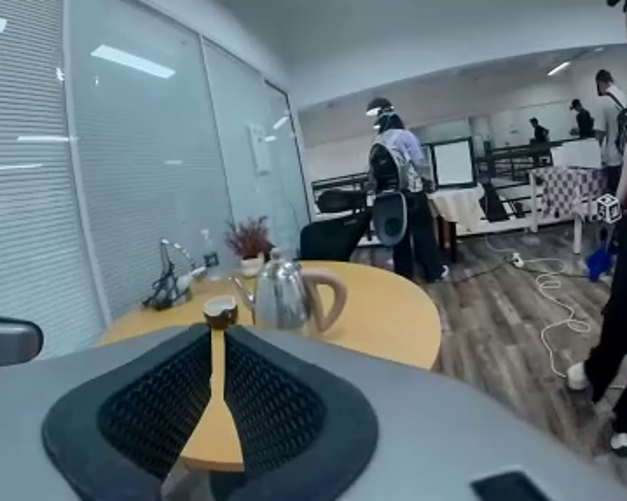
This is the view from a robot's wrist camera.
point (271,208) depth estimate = 2426 mm
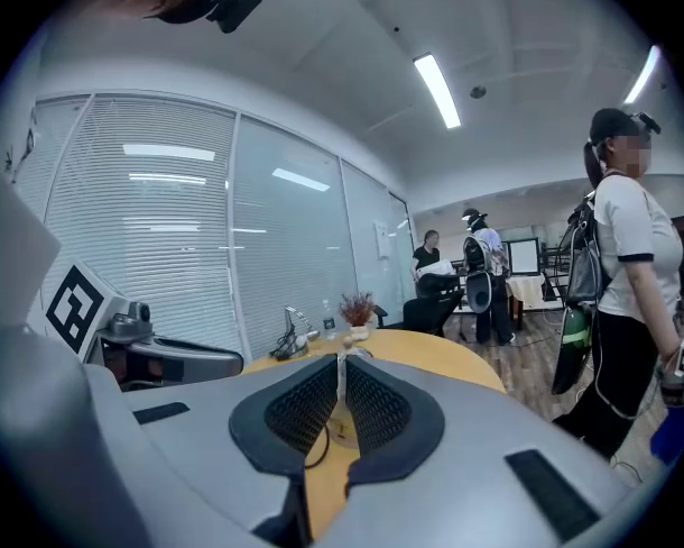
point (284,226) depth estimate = 1099 mm
